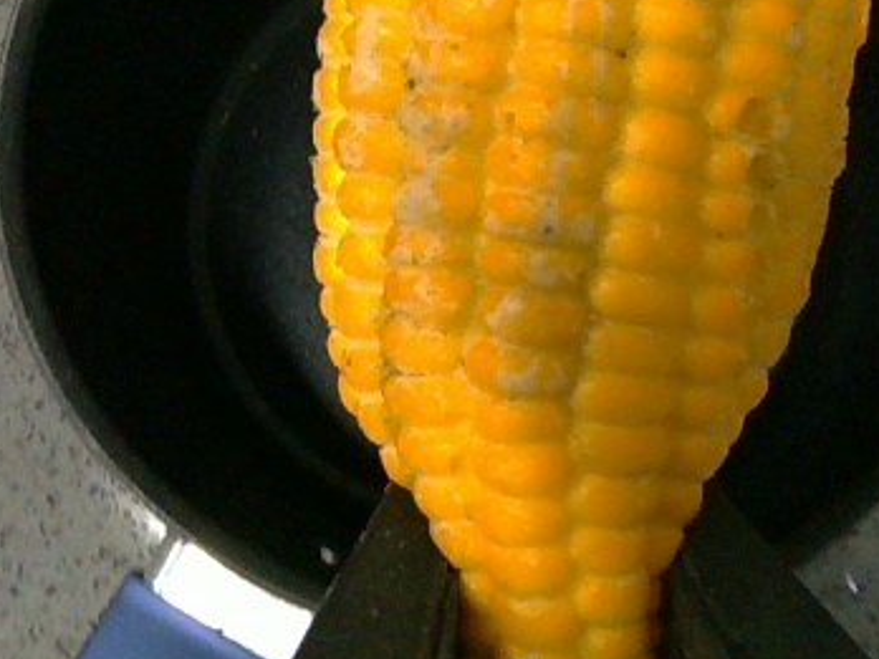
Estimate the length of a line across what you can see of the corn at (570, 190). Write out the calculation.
True size ≈ 4.1 cm
Edges: (313, 164), (824, 216)
Size in pixels = sqrt((824 - 313)^2 + (216 - 164)^2) = 514 px
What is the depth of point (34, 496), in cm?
22.5
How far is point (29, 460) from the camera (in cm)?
22.7
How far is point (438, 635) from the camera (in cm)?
7.0
